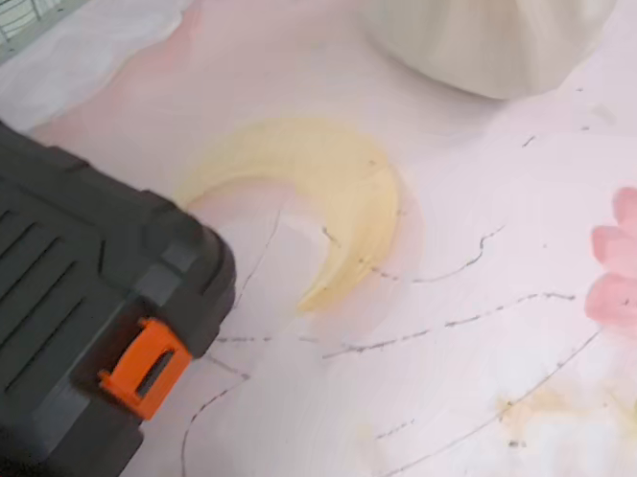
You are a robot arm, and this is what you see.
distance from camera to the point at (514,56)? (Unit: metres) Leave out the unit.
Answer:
0.386
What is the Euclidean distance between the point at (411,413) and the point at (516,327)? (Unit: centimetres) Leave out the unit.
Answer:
7.8
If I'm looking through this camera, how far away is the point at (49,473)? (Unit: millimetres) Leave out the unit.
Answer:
321
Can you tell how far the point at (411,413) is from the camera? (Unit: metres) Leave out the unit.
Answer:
0.360
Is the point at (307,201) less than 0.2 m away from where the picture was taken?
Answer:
Nope.
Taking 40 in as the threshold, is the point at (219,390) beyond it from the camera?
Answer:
Nope.
